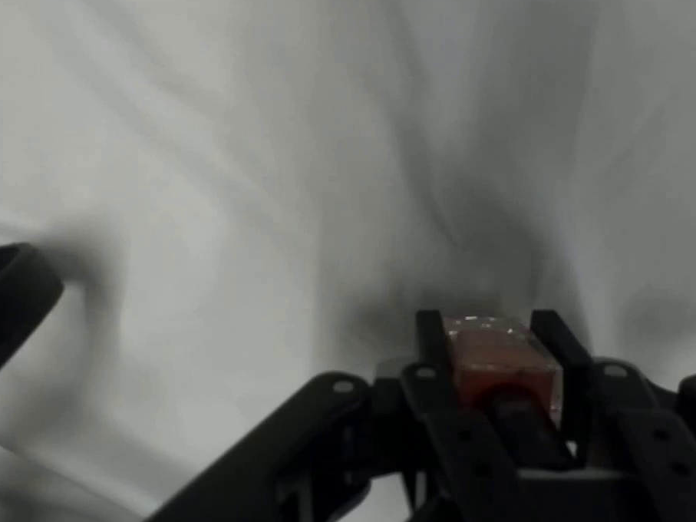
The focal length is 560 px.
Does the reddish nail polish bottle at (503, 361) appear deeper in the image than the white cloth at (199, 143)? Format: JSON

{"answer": false}

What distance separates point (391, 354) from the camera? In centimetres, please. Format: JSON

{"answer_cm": 18.3}

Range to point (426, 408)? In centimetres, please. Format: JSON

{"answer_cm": 11.0}

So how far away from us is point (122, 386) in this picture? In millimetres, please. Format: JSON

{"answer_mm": 193}

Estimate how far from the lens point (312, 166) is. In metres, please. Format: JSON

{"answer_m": 0.174}

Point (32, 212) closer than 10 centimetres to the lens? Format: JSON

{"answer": false}

